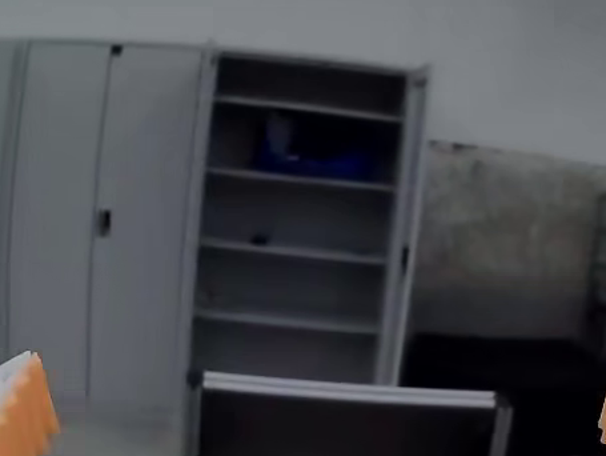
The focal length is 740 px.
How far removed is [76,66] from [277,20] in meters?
1.119

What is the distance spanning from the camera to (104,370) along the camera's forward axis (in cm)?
354.7

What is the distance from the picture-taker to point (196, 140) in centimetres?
346.5

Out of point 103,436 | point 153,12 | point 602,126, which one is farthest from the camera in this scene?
point 602,126

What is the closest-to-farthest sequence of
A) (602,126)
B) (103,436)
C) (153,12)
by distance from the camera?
(103,436)
(153,12)
(602,126)

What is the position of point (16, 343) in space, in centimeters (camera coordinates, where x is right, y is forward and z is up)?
(-150.9, 353.1, -58.8)

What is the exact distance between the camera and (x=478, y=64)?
4023 mm

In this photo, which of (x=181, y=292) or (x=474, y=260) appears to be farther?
(x=474, y=260)

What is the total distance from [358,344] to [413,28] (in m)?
1.773

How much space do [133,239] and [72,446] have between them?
3.473ft

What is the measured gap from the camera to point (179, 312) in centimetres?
354.3

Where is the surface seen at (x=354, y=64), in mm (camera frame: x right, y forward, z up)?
(254, 3590, 817)

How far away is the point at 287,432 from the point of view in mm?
1720

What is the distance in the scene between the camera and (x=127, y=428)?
138.43 inches

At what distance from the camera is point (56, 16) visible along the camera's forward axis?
3662 millimetres

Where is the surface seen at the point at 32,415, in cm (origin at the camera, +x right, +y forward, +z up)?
(-4.4, 10.8, -3.0)

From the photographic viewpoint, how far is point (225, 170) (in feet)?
12.016

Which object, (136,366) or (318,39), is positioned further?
(318,39)

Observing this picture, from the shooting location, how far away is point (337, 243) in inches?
154.69

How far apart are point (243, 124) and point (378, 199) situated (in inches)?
32.50

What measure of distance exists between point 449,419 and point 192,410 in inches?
24.75

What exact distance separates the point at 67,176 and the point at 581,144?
293.5 centimetres

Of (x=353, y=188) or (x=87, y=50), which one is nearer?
(x=87, y=50)
